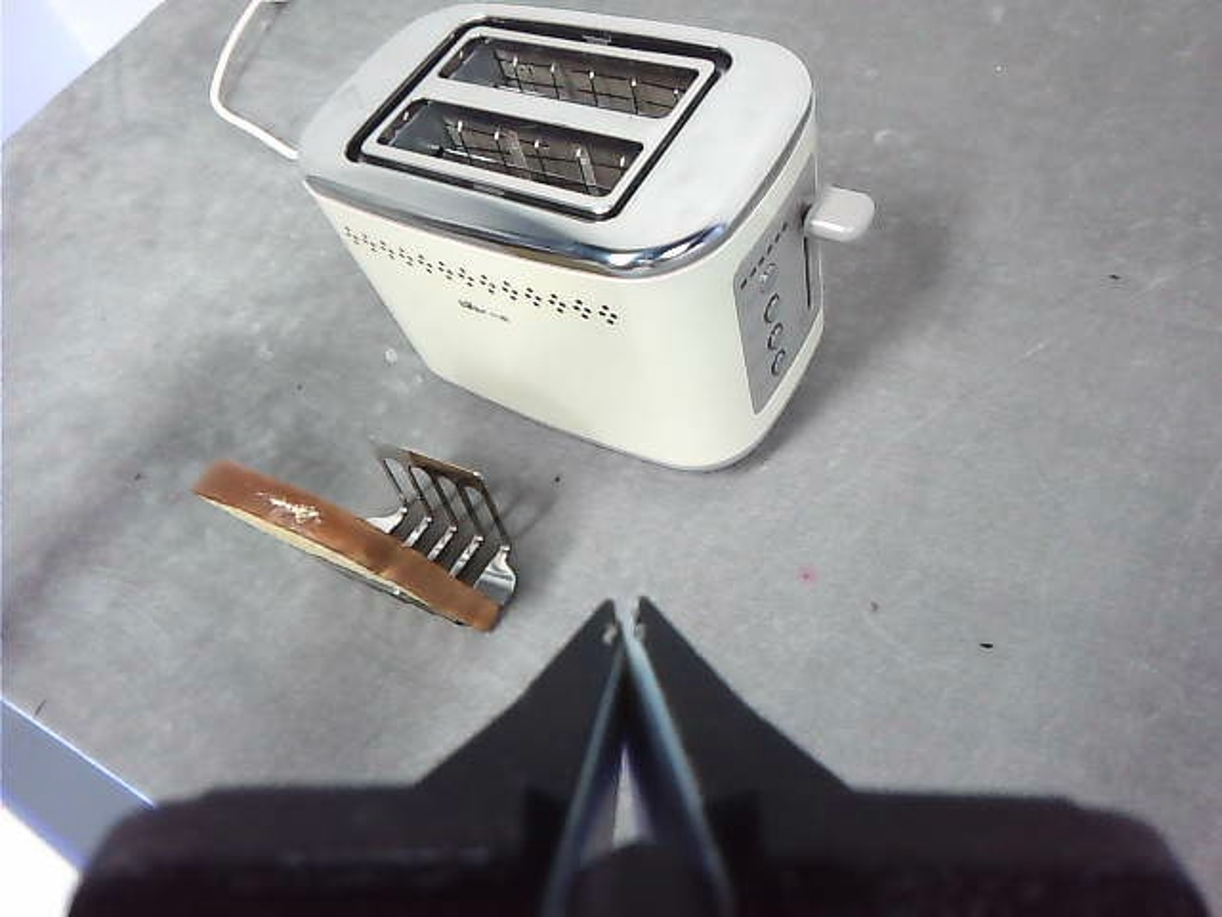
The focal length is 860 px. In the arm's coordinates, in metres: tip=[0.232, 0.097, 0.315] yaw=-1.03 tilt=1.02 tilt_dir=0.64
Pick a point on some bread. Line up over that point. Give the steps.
Bread: pixel (346, 537)
Spot straight below the gripper: below the image
Gap right in the image ≈ -0.149 m
Gap up in the image ≈ 0.138 m
Image right, in the arm's axes = (cos(yaw), sin(yaw)) = (cos(-1.03), sin(-1.03)) = (0.515, -0.857)
Image up, in the arm's axes = (-sin(yaw), cos(yaw)) = (0.857, 0.515)
Move = gap right × image right + gap up × image up = -0.149 × (0.515, -0.857) + 0.138 × (0.857, 0.515) = (0.042, 0.199) m
New position = tip + move = (0.232, 0.097) + (0.042, 0.199) = (0.274, 0.296) m
Distance to move = √(0.042² + 0.199²) = 0.203 m
Already lined up (within 0.02 m)? 0.203 ≥ 0.02, so no
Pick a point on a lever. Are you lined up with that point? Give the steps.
Lever: pixel (841, 214)
Spot straight below the gripper: below the image
Gap right in the image ≈ 0.074 m
Gap up in the image ≈ 0.274 m
Image right, in the arm's axes = (cos(yaw), sin(yaw)) = (cos(-1.03), sin(-1.03)) = (0.515, -0.857)
Image up, in the arm's axes = (-sin(yaw), cos(yaw)) = (0.857, 0.515)
Move = gap right × image right + gap up × image up = 0.074 × (0.515, -0.857) + 0.274 × (0.857, 0.515) = (0.273, 0.078) m
New position = tip + move = (0.232, 0.097) + (0.273, 0.078) = (0.505, 0.175) m
Distance to move = √(0.273² + 0.078²) = 0.284 m
Lined up (within 0.02 m)? 0.284 ≥ 0.02, so no
